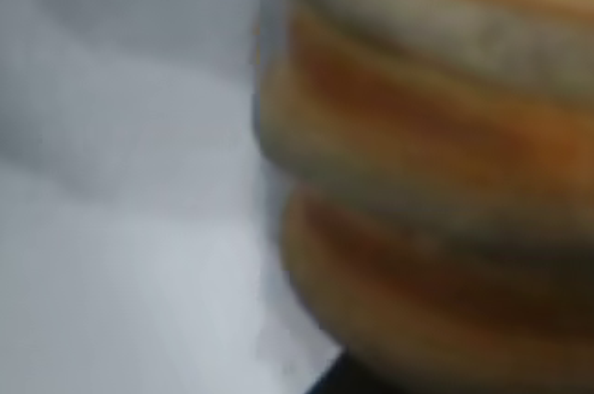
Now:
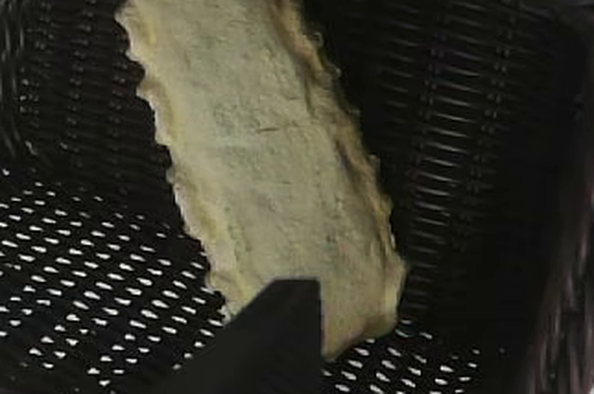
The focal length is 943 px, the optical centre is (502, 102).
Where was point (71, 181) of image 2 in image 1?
out of view
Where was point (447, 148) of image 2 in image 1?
out of view
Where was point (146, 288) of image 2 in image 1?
out of view
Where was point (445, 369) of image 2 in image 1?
out of view
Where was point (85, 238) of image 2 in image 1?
out of view
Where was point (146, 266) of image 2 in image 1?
out of view
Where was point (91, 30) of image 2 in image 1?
out of view
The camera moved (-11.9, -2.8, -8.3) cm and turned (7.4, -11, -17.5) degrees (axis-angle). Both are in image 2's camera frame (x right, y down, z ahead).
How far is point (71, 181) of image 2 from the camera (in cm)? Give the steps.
Match in image 1: out of view, so can't triangulate
Estimated depth ≈ 34.5 cm
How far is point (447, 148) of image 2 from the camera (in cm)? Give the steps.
Match in image 1: out of view, so can't triangulate
Estimated depth ≈ 30.9 cm
